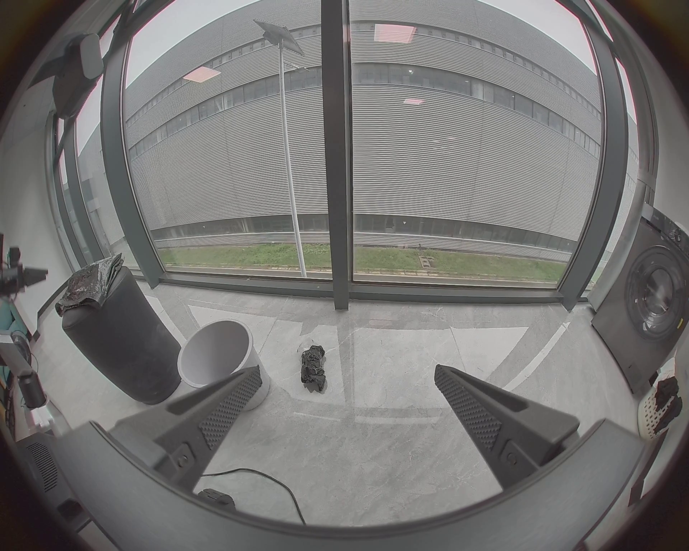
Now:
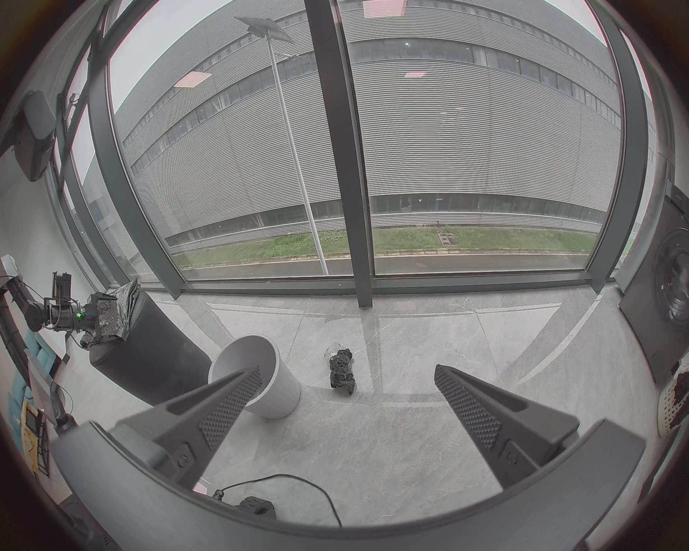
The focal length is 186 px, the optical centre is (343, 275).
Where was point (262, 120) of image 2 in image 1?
[265, 124]
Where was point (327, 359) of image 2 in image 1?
[299, 355]
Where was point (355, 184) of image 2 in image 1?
[341, 190]
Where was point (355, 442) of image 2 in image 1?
[323, 439]
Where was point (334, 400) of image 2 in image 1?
[304, 396]
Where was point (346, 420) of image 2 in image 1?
[314, 416]
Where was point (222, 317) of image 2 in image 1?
[195, 311]
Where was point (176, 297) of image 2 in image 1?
[153, 286]
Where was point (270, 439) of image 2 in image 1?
[234, 432]
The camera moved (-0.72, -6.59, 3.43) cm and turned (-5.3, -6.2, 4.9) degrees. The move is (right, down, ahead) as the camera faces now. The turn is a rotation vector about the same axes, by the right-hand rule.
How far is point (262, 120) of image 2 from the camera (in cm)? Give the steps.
Match in image 1: (265, 124)
Lens distortion: too large to triangulate
Depth ≈ 52.3 cm
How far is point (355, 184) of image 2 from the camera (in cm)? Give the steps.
Match in image 1: (341, 190)
Lens distortion: small
Corrected for the turn = (341, 190) rotated by (5.3, 6.2, -4.9) degrees = (353, 168)
Parallax in y = 168 - 184 = -16 px
Pixels from centre = 168 - 275 = -107 px
Depth = (focal length × move down - pixels from centre × move ahead) / parallax = (186 × (-6.59) - (-107) × 3.43) / (-16) = (-1225.74 - (-367.01)) / (-16) = -858.73 / (-16) = 53.7 cm
